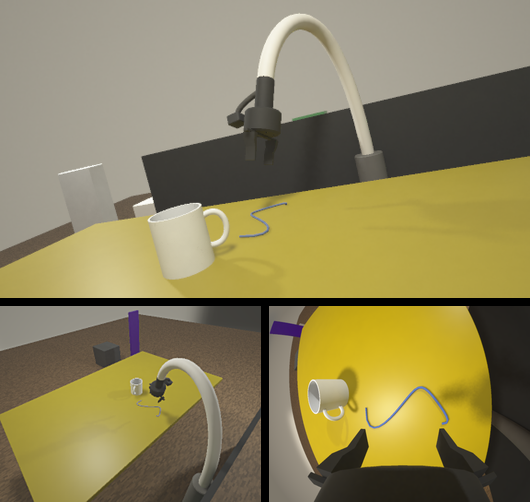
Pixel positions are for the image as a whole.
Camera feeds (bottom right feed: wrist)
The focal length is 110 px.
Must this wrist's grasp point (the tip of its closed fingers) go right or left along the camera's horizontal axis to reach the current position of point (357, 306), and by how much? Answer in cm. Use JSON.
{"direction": "left", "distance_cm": 13.6}

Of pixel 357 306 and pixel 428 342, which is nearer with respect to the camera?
pixel 428 342

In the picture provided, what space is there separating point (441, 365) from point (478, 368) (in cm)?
7.3

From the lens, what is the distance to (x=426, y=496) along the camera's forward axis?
0.055ft

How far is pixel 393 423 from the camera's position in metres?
0.237

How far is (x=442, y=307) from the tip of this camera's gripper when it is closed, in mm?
267

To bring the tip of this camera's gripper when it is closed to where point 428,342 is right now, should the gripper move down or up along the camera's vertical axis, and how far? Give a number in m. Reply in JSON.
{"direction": "up", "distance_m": 0.155}

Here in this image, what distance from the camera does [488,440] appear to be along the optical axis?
0.162m

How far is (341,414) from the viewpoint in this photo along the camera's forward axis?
24.8 centimetres

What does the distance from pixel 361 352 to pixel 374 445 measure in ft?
0.804

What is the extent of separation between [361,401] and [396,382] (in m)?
0.110

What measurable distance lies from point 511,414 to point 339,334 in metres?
0.870

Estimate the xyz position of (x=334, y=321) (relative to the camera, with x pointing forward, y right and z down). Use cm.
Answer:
(27.0, -24.7, -31.6)

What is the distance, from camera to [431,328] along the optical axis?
6.80 inches

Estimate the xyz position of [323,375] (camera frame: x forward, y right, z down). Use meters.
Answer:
(0.320, -0.286, -0.106)

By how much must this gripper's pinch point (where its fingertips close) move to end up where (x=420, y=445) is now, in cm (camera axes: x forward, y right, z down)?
(11.8, 4.3, 5.7)

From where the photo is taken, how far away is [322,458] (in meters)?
0.463

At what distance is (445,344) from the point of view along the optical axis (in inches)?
6.71

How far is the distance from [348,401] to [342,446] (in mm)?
185

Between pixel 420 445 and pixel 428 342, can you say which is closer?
pixel 428 342

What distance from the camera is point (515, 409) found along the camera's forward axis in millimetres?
310

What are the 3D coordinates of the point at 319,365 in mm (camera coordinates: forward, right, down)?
(325, -318, -154)

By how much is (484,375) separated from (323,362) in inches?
19.23

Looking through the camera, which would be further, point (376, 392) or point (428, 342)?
point (376, 392)

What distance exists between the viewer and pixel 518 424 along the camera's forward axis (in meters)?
0.288
